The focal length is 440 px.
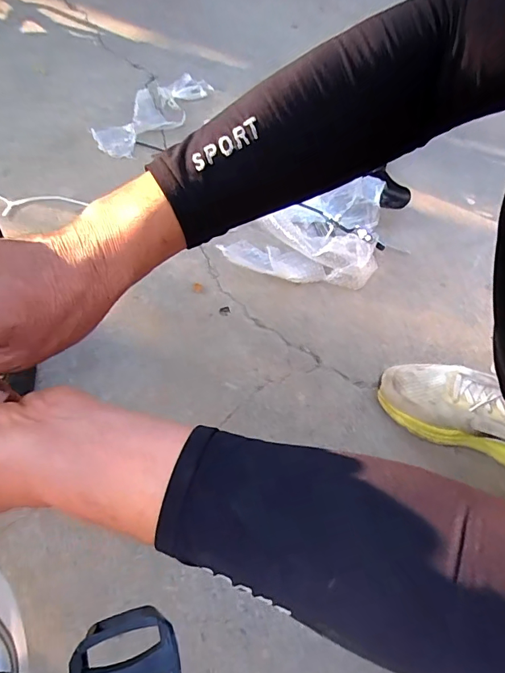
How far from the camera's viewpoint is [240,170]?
0.846ft

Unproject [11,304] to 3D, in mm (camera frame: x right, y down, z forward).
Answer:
(-123, -16, 222)

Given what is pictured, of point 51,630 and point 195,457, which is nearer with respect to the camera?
point 195,457

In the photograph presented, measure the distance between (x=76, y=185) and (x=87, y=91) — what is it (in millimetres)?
315

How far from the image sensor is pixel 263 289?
69.4 cm

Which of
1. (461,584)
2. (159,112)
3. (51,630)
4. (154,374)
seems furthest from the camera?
(159,112)

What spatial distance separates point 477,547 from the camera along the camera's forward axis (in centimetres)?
18.6

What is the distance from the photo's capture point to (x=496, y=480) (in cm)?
56.3

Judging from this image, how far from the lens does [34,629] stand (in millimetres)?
426

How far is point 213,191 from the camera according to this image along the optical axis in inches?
10.17

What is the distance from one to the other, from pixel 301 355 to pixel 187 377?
0.555 feet

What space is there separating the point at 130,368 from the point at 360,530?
453 millimetres

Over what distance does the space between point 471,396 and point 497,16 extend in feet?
1.34

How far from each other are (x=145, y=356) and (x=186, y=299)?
0.12 m

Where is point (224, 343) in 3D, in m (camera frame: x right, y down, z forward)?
(-0.041, 0.010, 0.643)

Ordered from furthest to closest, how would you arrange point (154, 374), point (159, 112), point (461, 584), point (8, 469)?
point (159, 112) → point (154, 374) → point (8, 469) → point (461, 584)

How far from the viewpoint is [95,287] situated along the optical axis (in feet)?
0.81

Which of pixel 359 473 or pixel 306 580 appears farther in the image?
pixel 359 473

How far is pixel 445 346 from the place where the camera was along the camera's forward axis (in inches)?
26.80

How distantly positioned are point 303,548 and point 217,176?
0.20 meters

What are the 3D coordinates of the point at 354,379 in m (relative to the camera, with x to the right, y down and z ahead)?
(0.147, 0.062, 0.626)

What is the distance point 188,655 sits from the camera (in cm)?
42.7

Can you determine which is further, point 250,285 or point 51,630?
point 250,285
